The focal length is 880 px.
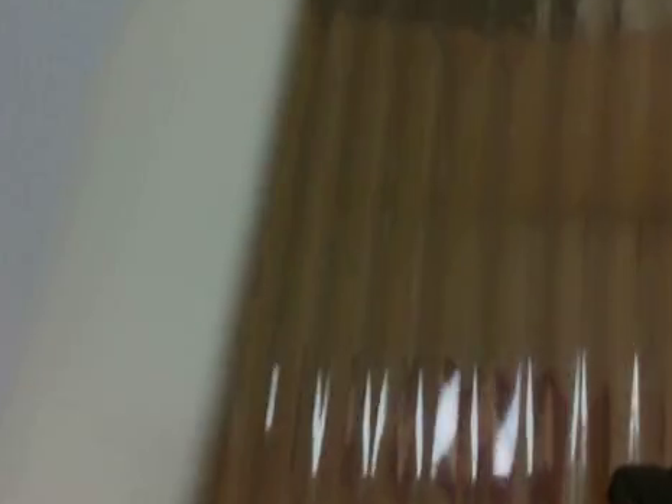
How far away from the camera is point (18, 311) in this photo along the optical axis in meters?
0.453

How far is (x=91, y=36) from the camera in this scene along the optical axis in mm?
486

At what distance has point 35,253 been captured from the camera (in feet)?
1.511

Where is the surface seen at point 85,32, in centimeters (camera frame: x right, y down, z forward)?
(-13.4, -11.8, 48.1)

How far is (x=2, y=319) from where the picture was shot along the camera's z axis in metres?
0.445

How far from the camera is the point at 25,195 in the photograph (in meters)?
0.453

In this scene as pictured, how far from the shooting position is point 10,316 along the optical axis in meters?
0.450

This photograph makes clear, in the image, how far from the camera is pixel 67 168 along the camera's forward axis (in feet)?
1.562

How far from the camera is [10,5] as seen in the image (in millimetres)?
438

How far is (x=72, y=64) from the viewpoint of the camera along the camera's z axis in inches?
18.69
